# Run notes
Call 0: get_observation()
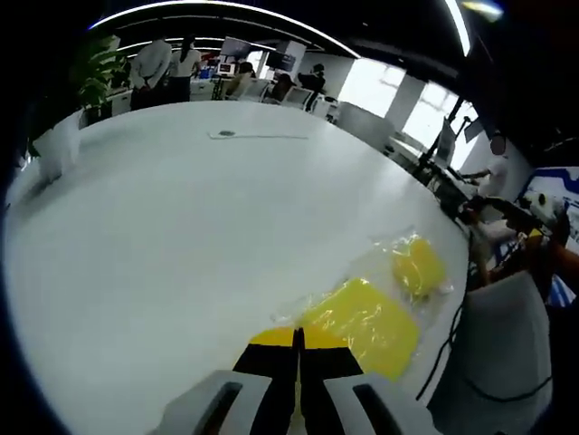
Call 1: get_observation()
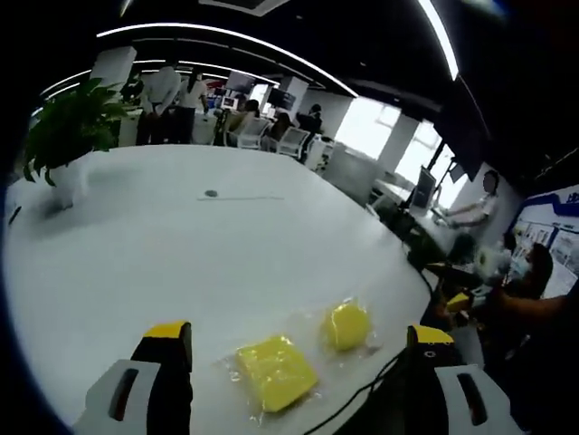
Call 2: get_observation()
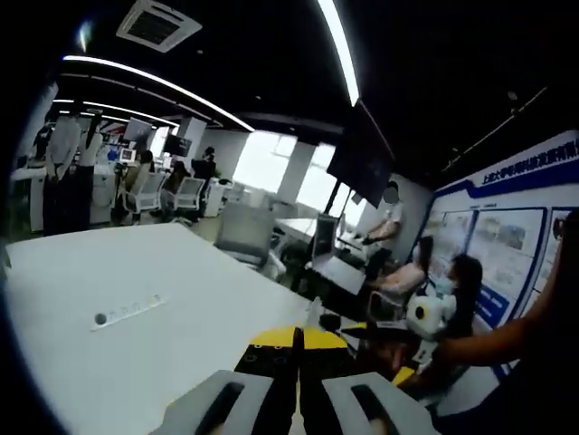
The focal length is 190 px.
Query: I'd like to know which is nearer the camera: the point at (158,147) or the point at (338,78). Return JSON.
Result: {"value": "point at (338,78)"}
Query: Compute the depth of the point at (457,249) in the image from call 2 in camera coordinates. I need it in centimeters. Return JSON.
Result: {"value_cm": 179.9}
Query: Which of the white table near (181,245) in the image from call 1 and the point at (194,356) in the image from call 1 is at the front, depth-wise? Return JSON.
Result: {"value": "point at (194,356) in the image from call 1"}
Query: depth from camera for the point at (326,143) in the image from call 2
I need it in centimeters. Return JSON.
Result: {"value_cm": 454.7}
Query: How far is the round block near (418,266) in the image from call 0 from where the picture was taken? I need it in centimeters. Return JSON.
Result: {"value_cm": 19.6}
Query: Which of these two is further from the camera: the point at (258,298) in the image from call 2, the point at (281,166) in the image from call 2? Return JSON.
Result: {"value": "point at (281,166) in the image from call 2"}
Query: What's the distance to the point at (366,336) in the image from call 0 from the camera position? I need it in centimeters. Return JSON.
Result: {"value_cm": 13.2}
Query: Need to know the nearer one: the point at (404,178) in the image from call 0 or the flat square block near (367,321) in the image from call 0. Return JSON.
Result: {"value": "flat square block near (367,321) in the image from call 0"}
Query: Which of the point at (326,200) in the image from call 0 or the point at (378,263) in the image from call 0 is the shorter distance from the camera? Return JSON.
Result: {"value": "point at (378,263) in the image from call 0"}
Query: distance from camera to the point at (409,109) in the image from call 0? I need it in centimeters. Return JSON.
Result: {"value_cm": 323.1}
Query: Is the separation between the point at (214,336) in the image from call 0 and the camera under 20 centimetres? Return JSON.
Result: {"value": true}
